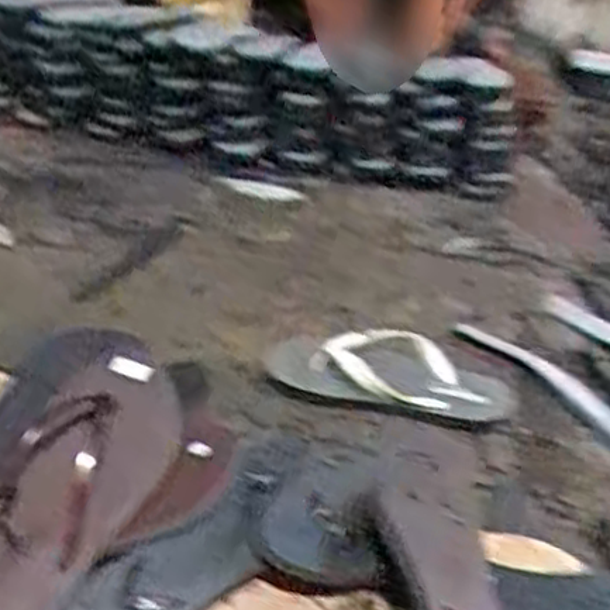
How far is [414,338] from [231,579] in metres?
0.401

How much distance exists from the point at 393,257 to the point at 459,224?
0.649 feet

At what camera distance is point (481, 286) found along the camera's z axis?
1.286 m

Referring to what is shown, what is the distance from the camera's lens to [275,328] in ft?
3.577

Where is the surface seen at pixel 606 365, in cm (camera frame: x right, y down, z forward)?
(37.4, 7.4, 114.5)

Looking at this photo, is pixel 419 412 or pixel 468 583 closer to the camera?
pixel 468 583

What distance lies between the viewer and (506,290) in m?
1.270

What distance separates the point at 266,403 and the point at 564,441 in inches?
11.92

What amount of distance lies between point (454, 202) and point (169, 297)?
48.6 cm

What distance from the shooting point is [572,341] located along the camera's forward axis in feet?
3.741

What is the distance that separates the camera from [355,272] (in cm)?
127.8

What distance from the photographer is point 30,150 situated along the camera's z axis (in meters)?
1.539

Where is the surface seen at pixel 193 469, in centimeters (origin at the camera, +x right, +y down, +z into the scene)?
(-8.8, 13.1, 75.1)

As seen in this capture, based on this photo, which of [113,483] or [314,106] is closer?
[113,483]

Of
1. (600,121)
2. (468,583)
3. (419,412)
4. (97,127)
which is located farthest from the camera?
(600,121)

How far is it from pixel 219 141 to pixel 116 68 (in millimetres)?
234

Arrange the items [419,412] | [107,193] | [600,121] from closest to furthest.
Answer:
1. [419,412]
2. [107,193]
3. [600,121]

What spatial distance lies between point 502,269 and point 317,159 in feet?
1.380

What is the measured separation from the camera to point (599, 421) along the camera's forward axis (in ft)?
3.225

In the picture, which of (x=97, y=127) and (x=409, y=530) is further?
(x=97, y=127)

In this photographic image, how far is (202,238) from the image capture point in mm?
1311

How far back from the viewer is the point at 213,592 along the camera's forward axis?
2.302ft

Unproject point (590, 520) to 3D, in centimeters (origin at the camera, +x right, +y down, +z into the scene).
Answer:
(25.9, 19.5, 83.0)
